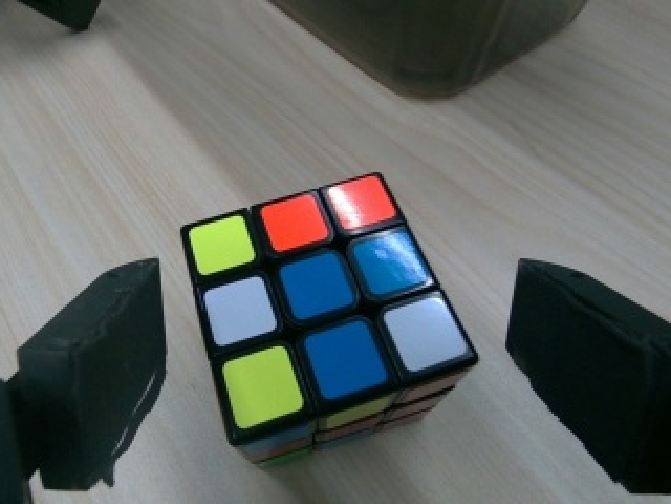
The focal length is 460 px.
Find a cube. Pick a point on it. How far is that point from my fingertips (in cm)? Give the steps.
Where the fingertips would meet: pixel (330, 278), depth ≈ 11.2 cm
Cube: pixel (340, 351), depth ≈ 9.8 cm
Ahead = object depth - fingertip depth = 9.8 - 11.2 = -1.4 cm
Right of the fingertips ≈ 0.1 cm
Down from the fingertips ≈ 1.5 cm
Total distance = √(ahead² + right² + down²) = √((-1.4)² + 0.1² + 1.5²) = 2.1 cm
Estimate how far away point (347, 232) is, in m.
0.113
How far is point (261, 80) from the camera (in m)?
0.228
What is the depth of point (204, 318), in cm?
9.1
